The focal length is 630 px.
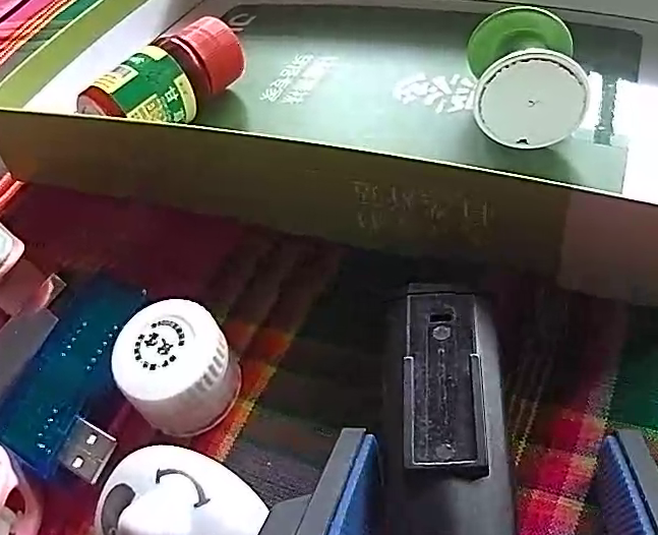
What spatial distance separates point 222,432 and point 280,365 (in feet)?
0.071

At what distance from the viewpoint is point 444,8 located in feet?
0.802

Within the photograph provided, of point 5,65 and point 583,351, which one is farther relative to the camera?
point 5,65

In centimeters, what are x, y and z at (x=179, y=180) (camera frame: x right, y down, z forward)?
(-4.4, -2.5, 17.6)

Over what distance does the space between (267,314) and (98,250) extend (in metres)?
0.069

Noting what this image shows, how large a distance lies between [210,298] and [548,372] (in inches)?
3.55

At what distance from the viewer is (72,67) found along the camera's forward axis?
0.781 ft

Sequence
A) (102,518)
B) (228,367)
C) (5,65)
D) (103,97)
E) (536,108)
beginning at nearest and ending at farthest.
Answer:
(102,518)
(228,367)
(536,108)
(103,97)
(5,65)

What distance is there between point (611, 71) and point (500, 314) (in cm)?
11.2

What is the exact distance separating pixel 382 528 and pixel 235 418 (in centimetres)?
5.0

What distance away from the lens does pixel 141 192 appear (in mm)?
190

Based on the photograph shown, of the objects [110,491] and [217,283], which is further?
[217,283]

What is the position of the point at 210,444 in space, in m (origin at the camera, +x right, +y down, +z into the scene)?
(-0.029, 0.040, 0.139)

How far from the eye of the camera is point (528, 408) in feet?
0.421

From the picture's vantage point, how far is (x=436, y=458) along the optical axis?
10.5cm

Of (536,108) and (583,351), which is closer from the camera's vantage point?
(583,351)

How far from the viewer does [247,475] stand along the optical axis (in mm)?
133

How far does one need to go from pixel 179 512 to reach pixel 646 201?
0.109 metres

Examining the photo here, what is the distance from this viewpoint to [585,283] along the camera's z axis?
14.0cm

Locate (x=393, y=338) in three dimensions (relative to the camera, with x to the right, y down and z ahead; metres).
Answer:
(0.013, 0.014, 0.123)

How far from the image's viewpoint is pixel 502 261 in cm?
14.6

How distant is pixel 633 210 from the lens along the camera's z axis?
0.117 meters

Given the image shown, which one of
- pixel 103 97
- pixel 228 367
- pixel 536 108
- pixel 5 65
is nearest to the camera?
pixel 228 367
